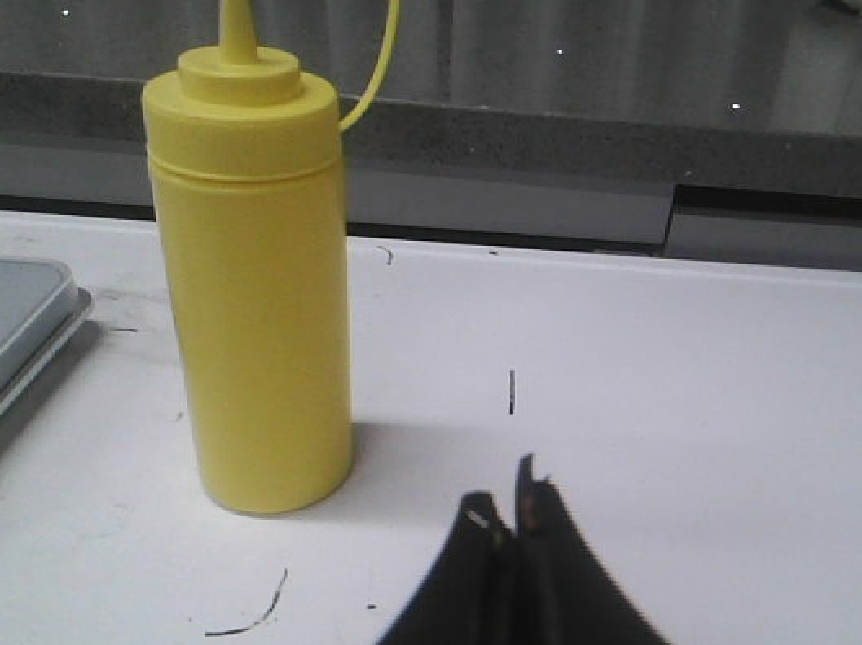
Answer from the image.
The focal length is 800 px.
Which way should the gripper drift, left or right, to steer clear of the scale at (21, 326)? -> right
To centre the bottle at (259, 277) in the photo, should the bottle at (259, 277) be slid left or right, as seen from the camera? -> right
